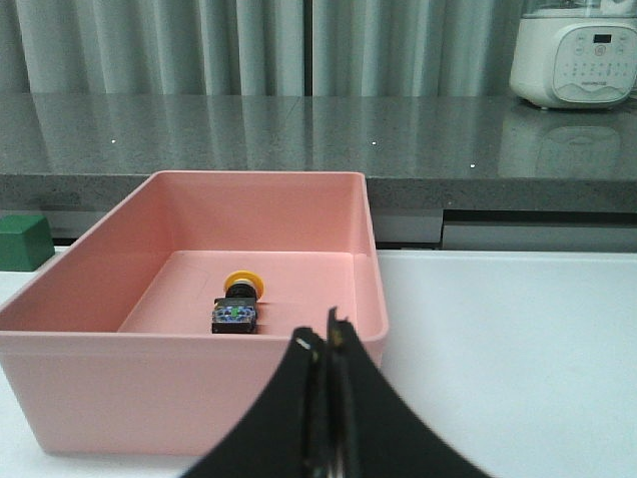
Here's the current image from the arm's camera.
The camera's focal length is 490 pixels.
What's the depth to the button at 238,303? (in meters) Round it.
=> 0.44 m.
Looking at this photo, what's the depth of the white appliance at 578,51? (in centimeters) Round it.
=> 85 cm.
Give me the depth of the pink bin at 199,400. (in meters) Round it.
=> 0.30 m.
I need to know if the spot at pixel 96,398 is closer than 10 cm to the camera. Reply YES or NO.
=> NO.
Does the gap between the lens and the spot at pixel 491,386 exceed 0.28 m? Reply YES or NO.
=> YES.
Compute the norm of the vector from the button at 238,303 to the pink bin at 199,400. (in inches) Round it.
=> 6 in.
